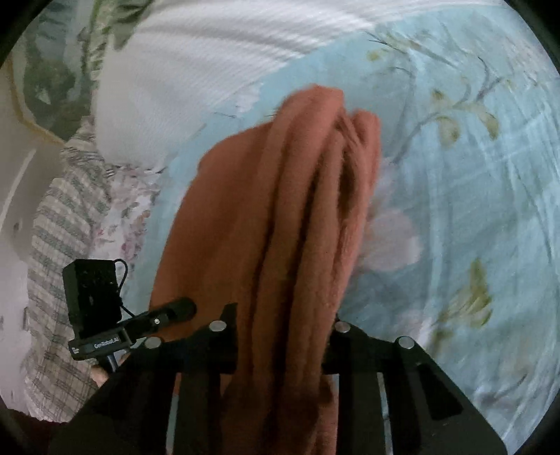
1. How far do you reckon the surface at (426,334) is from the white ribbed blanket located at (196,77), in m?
0.471 metres
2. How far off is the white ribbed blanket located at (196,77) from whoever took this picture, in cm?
30.6 centimetres
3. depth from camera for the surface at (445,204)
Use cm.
9.6 centimetres
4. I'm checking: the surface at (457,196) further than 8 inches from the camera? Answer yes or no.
No
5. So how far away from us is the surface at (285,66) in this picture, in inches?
10.7 inches
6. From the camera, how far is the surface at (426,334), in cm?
8.4 centimetres
